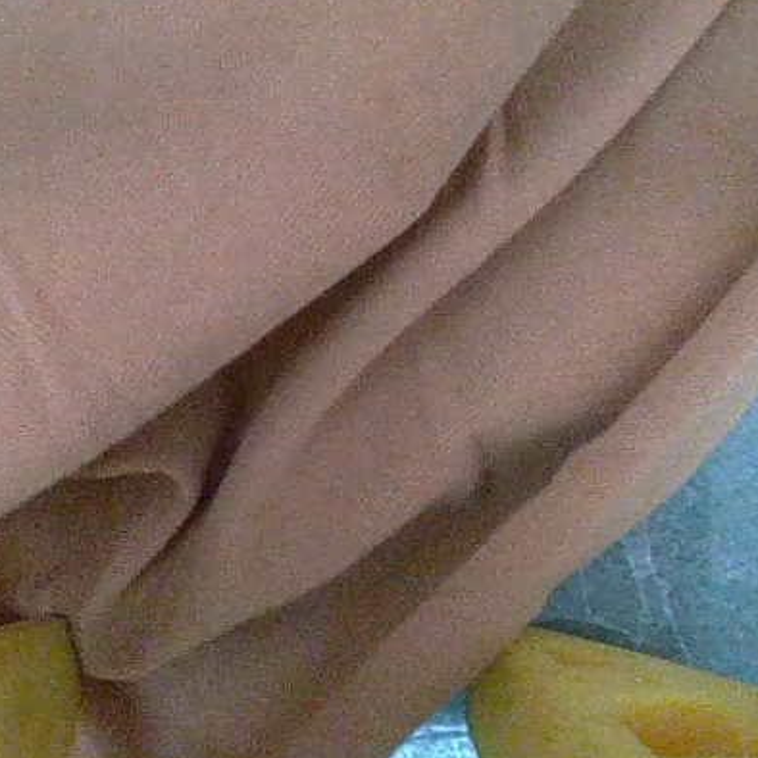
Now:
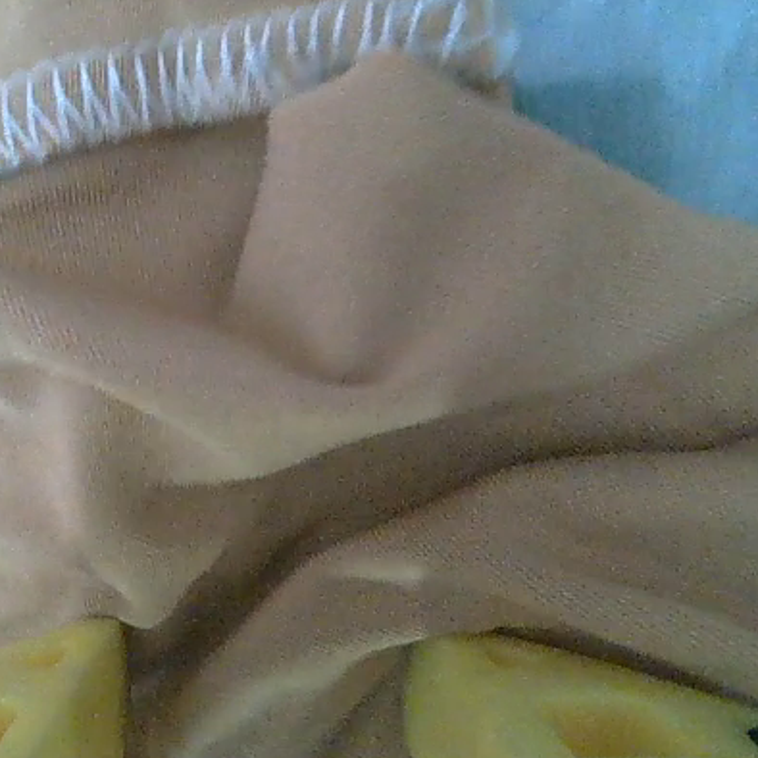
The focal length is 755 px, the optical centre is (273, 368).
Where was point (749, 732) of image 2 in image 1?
on the gripper
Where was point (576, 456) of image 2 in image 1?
moved
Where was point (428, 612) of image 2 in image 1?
moved
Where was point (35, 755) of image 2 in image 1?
on the gripper
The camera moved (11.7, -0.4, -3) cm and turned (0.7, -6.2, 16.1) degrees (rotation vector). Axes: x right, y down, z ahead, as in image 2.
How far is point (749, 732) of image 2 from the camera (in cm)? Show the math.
Same point in image 1: it moves with the camera, so can't triangulate
Depth ≈ 6.3 cm
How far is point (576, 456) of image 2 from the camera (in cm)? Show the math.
Same point in image 1: it moved, so can't triangulate
Depth ≈ 7.3 cm
